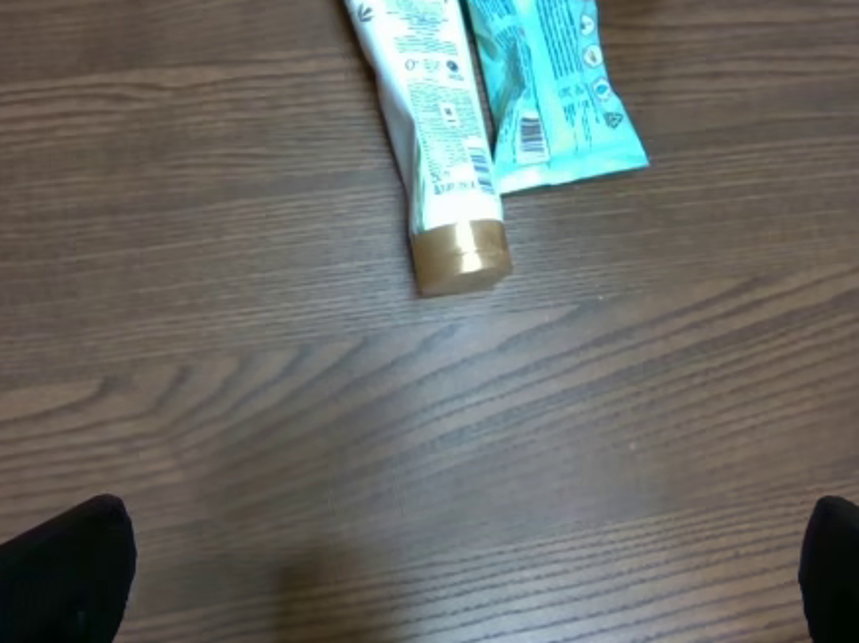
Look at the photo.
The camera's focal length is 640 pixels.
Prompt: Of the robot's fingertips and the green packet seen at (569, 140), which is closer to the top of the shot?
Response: the green packet seen at (569, 140)

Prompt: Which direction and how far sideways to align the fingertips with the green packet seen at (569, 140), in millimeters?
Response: right 60 mm

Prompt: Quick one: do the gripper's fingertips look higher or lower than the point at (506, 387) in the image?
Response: lower

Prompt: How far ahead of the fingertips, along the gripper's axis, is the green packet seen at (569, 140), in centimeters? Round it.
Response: 27 cm

